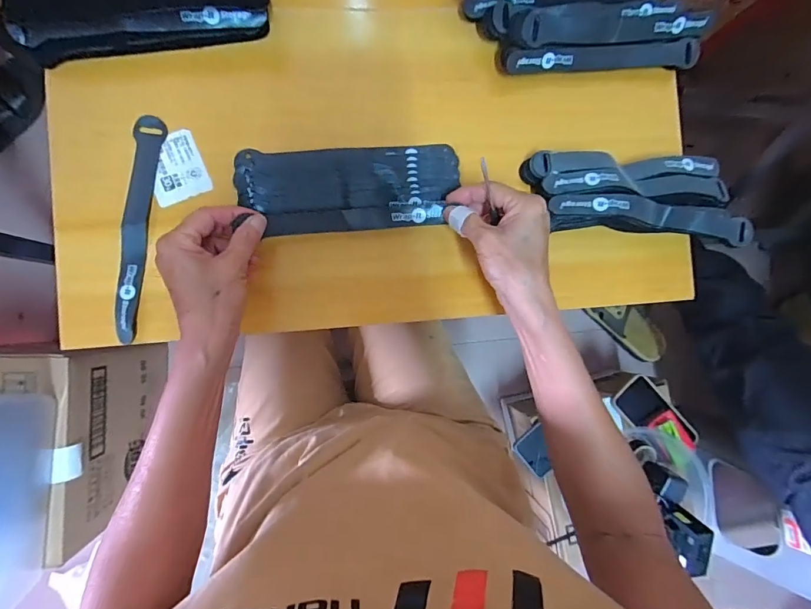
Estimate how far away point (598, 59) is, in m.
0.386
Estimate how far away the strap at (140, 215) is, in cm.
35.9
